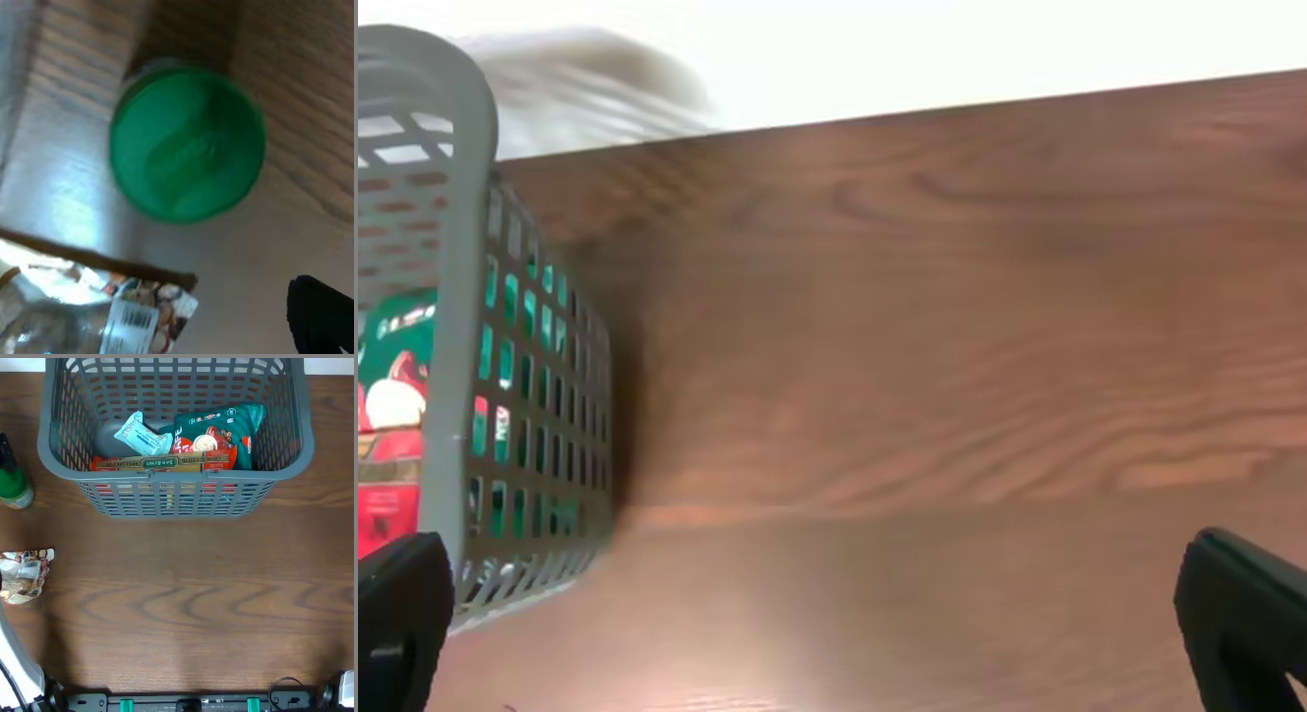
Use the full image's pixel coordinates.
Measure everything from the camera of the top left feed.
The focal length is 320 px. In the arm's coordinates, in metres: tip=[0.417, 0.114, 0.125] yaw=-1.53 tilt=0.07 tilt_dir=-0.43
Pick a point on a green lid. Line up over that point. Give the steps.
Green lid: at (188, 143)
Where the gripper would land: (128, 205)
Error right in the image ~ 0.024 m
Error up in the image ~ 0.030 m
Image right, in the arm's axes = (cos(yaw), sin(yaw)) = (cos(-1.53), sin(-1.53)) = (0.041, -0.999)
Image up, in the arm's axes = (-sin(yaw), cos(yaw)) = (0.999, 0.041)
Move = error right * image right + error up * image up = 0.024 * (0.041, -0.999) + 0.030 * (0.999, 0.041) = (0.031, -0.023) m
Goal = tip + move = (0.417, 0.114) + (0.031, -0.023) = (0.448, 0.091) m
Length of the move = sqrt(0.031**2 + (-0.023)**2) = 0.039 m
Lined up to begin with (within 0.02 m)? 0.039 >= 0.02, so no
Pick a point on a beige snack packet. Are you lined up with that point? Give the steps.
Beige snack packet: at (83, 310)
Where the gripper would land: (128, 205)
Error right in the image ~ -0.037 m
Error up in the image ~ -0.135 m
Image right, in the arm's axes = (cos(yaw), sin(yaw)) = (cos(-1.53), sin(-1.53)) = (0.041, -0.999)
Image up, in the arm's axes = (-sin(yaw), cos(yaw)) = (0.999, 0.041)
Move = error right * image right + error up * image up = -0.037 * (0.041, -0.999) + (-0.135) * (0.999, 0.041) = (-0.136, 0.031) m
Goal = tip + move = (0.417, 0.114) + (-0.136, 0.031) = (0.281, 0.145) m
Length of the move = sqrt((-0.136)**2 + 0.031**2) = 0.139 m
Lined up (within 0.02 m)? 0.139 >= 0.02, so no
